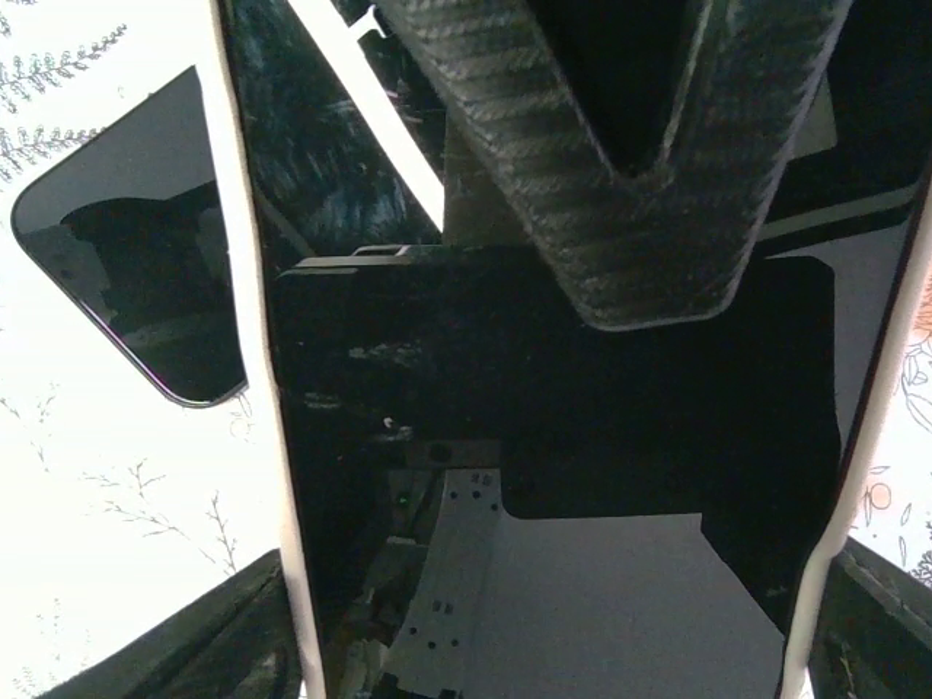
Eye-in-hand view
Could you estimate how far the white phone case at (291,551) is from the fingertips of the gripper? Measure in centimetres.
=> 3.9 cm in a straight line.
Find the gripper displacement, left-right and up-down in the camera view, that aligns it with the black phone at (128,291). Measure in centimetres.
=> Roughly 10.9 cm to the left and 1.9 cm up.
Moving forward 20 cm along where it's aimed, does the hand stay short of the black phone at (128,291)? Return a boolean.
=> false
